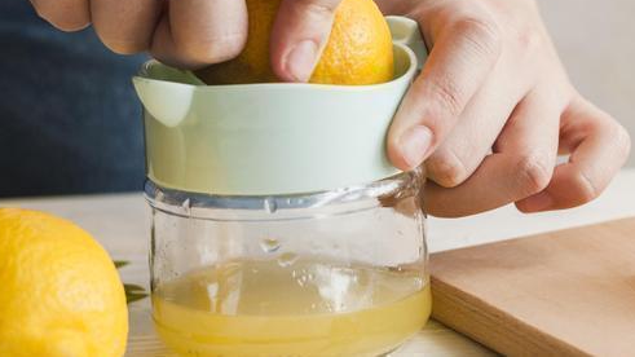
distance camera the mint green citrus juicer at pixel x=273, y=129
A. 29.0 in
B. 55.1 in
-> A.
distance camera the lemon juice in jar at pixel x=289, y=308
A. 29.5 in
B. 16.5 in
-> A.
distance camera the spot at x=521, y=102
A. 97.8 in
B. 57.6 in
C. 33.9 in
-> C.
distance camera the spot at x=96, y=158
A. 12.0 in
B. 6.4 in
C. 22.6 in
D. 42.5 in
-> D.
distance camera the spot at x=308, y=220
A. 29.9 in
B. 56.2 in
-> A.
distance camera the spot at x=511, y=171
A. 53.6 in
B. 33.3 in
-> B.
